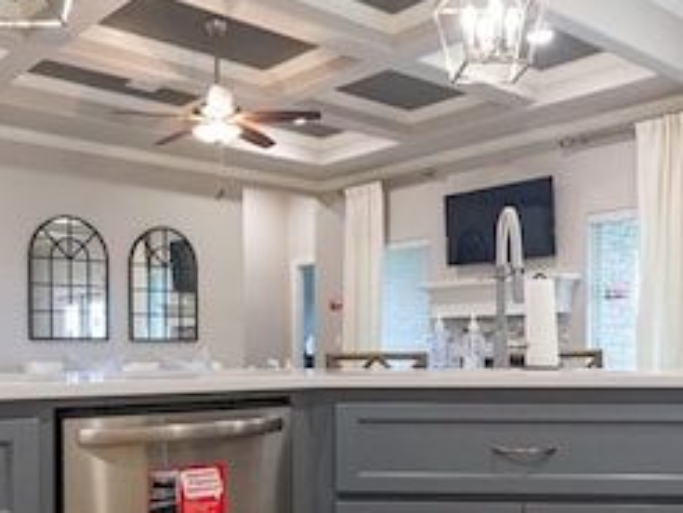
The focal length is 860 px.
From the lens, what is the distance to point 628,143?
21.0ft

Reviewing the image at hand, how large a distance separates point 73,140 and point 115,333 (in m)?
1.53

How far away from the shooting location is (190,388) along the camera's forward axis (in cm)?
182

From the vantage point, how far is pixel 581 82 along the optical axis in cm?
597

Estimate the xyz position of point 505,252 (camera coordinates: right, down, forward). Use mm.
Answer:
(476, -2, 2564)

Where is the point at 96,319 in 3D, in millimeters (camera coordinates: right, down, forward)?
(-1984, 517, 6853)

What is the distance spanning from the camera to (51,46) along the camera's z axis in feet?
15.9

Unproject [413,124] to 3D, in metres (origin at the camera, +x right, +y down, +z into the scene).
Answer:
(0.54, -0.98, 6.83)

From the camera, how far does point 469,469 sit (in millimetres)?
2050

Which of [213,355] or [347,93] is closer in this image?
[347,93]

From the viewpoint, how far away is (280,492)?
2.01 meters

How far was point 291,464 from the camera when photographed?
2.04m

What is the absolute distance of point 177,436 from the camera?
5.81 feet

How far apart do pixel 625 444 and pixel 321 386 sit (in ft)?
2.43

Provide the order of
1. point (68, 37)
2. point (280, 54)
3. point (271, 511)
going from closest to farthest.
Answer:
point (271, 511) < point (68, 37) < point (280, 54)

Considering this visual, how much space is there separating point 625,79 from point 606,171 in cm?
94

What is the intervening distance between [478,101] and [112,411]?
503cm

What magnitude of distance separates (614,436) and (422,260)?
5.83m

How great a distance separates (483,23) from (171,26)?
3.17m

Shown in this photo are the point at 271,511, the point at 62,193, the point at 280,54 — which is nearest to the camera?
the point at 271,511

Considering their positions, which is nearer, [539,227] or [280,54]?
[280,54]

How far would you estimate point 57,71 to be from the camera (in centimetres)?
582
